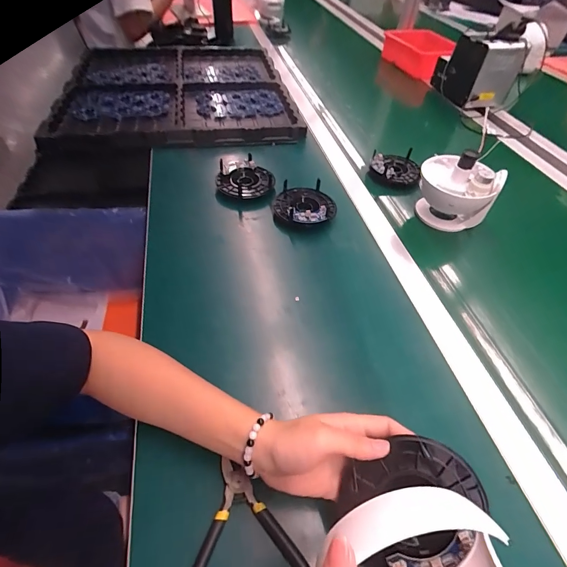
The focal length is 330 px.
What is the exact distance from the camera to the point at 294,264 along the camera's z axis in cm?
47.9

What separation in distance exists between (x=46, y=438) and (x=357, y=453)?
763 millimetres

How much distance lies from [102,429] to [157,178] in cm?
56.1

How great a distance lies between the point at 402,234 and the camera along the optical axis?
2.138 ft

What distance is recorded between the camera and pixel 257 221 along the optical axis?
545mm

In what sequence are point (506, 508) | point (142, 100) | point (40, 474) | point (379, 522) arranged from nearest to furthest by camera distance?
1. point (379, 522)
2. point (506, 508)
3. point (40, 474)
4. point (142, 100)

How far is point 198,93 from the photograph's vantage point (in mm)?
861

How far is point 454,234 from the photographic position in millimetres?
594

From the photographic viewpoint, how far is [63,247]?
2.775ft

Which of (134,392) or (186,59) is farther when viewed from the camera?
(186,59)

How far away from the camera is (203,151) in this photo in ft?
2.272

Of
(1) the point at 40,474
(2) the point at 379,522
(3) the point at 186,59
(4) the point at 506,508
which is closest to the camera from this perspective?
(2) the point at 379,522

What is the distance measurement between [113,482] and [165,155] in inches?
28.27

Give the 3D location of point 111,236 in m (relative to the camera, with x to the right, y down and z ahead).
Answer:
(-0.425, -0.116, 0.824)

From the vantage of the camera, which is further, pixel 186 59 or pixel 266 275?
pixel 186 59

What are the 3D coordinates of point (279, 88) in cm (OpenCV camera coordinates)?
(-1.1, -50.5, 86.5)

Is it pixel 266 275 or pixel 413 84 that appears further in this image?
pixel 413 84

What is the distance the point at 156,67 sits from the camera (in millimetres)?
954

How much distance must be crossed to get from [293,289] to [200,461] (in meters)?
0.227

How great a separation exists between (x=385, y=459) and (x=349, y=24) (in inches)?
70.94

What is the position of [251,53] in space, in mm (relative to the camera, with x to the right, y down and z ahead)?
(-103, -744, 1082)

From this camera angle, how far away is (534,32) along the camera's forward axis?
1081mm

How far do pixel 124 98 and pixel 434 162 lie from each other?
0.714 m
